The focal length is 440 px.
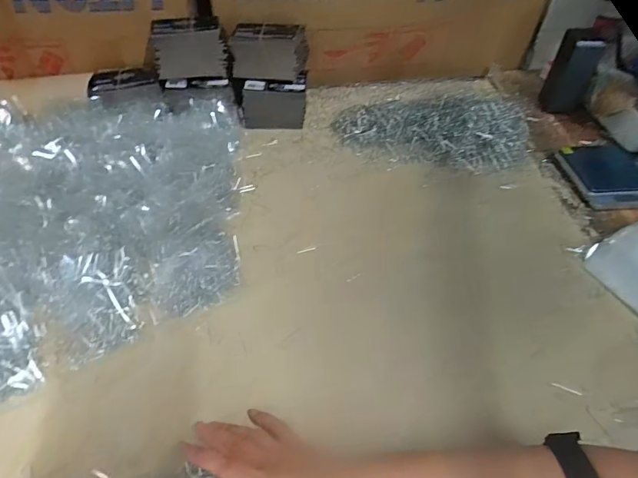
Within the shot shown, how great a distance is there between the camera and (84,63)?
70.2 centimetres

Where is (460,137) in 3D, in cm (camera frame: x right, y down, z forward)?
(20.3, -14.6, 62.8)

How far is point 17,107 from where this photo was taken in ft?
2.057

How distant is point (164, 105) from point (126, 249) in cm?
26.7

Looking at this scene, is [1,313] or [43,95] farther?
[43,95]

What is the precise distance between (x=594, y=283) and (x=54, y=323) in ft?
1.962

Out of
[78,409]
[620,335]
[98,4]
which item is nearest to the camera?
[78,409]

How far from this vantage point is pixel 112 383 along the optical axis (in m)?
0.440

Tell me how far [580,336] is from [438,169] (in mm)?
293

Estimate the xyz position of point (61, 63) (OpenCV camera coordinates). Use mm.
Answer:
(-412, -281, 700)

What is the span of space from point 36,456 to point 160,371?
0.123m

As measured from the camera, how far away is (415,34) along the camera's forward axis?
0.750 meters

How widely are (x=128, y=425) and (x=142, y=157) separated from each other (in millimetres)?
339

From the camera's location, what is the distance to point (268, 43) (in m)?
0.637

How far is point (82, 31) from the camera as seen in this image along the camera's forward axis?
2.195 feet

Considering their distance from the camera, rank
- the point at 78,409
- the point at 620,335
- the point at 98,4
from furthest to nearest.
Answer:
the point at 98,4
the point at 620,335
the point at 78,409

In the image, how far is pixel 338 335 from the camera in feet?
1.562

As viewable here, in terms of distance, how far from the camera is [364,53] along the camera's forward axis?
2.522ft

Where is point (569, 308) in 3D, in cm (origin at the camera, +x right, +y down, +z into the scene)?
(28.4, 7.9, 49.7)

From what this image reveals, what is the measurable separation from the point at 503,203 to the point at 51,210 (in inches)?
22.24

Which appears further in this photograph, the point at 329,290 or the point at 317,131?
the point at 317,131

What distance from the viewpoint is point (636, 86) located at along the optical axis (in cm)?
64.6

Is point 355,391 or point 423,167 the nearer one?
point 355,391
